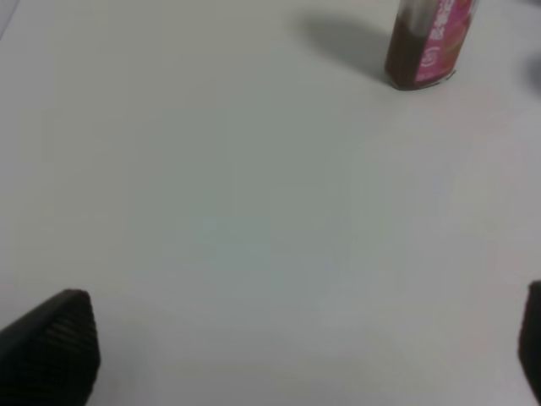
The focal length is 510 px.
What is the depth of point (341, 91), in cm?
47.9
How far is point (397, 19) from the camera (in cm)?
43.2
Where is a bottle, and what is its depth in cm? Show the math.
Location: (431, 27)
Edges: (393, 33), (460, 50)
Apparent size = √((460 - 393)² + (50 - 33)²) = 69 px
Physical size ≈ 5.8 cm
Depth = focal length × physical size / apparent size = 510 × 5.8 / 69 = 42.9 cm
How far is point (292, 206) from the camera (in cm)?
39.1
